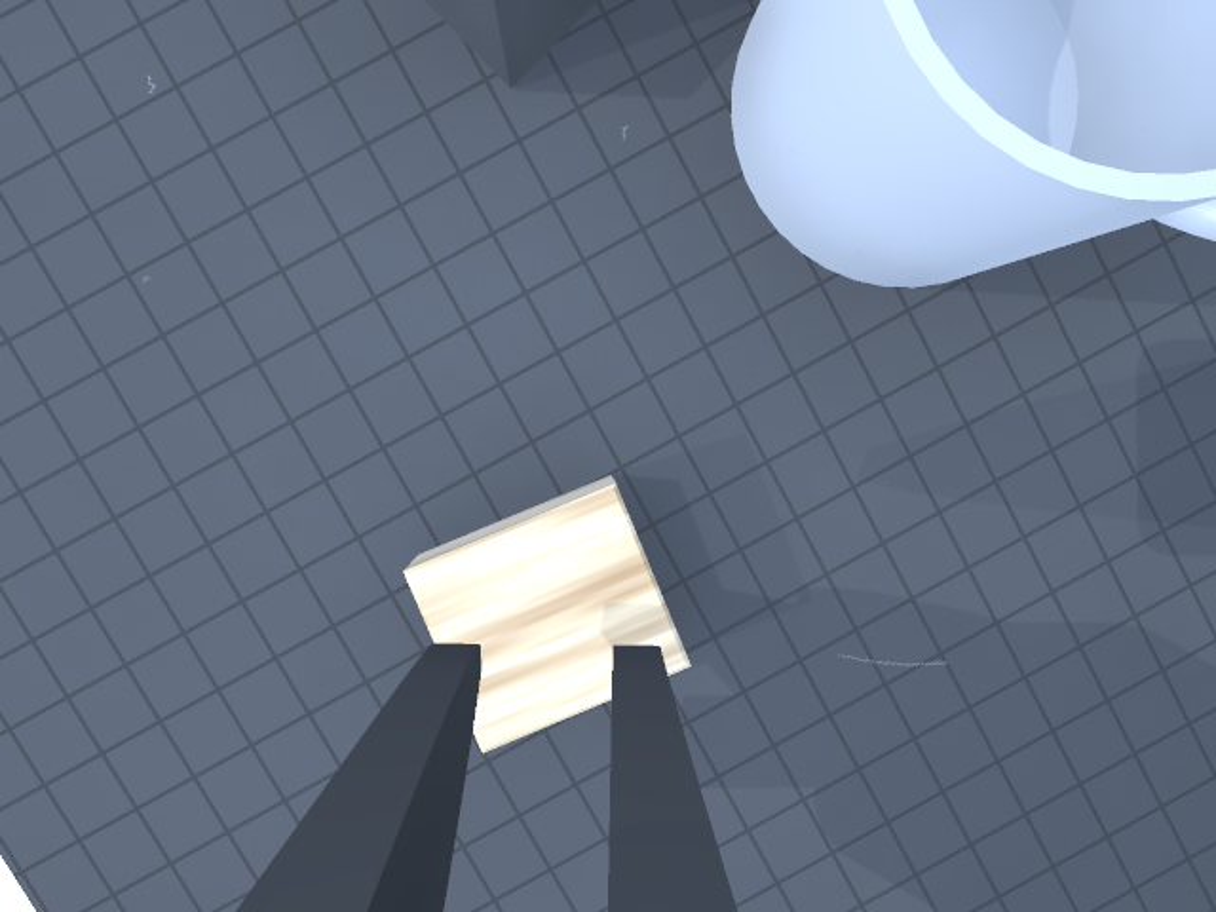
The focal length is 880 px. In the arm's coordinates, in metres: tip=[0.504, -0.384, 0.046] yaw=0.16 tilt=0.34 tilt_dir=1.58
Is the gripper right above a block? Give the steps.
Block: at (546, 608)
Spot straight below the gripper: (551, 602)
Gap right in the picture ≈ -0.001 m
Gap up in the picture ≈ -0.001 m
Picture right, in the arm's axes = (cos(yaw), sin(yaw)) = (cos(0.16), sin(0.16)) = (0.987, 0.159)
Picture up, in the arm's axes = (-sin(yaw), cos(yaw)) = (-0.159, 0.987)
Move = gap right × picture right + gap up × picture up = -0.001 × (0.987, 0.159) + (-0.001) × (-0.159, 0.987) = (-0.001, -0.001) m
Target = tip + move = (0.504, -0.384) + (-0.001, -0.001) = (0.503, -0.385) m
Distance to move = √((-0.001)² + (-0.001)²) = 0.001 m
Lined up (within 0.02 m)? 0.001 < 0.02, so yes
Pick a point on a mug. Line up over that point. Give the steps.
Mug: at (947, 168)
Spot straight below the gripper: (551, 602)
Gap right in the picture ≈ 0.050 m
Gap up in the picture ≈ 0.066 m
Picture right, in the arm's axes = (cos(yaw), sin(yaw)) = (cos(0.16), sin(0.16)) = (0.987, 0.159)
Picture up, in the arm's axes = (-sin(yaw), cos(yaw)) = (-0.159, 0.987)
Move = gap right × picture right + gap up × picture up = 0.050 × (0.987, 0.159) + 0.066 × (-0.159, 0.987) = (0.039, 0.073) m
Target = tip + move = (0.504, -0.384) + (0.039, 0.073) = (0.543, -0.311) m
Distance to move = √(0.039² + 0.073²) = 0.083 m
Lined up before moving (within 0.02 m)? 0.083 ≥ 0.02, so no
